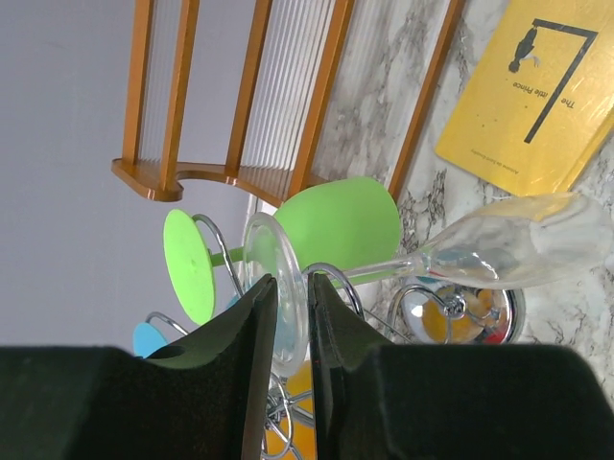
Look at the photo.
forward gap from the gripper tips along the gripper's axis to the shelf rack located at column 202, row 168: 27.5 cm
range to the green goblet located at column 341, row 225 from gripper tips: 13.0 cm
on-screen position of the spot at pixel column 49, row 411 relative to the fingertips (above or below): below
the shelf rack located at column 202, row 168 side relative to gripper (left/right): left
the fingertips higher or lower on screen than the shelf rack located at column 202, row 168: lower
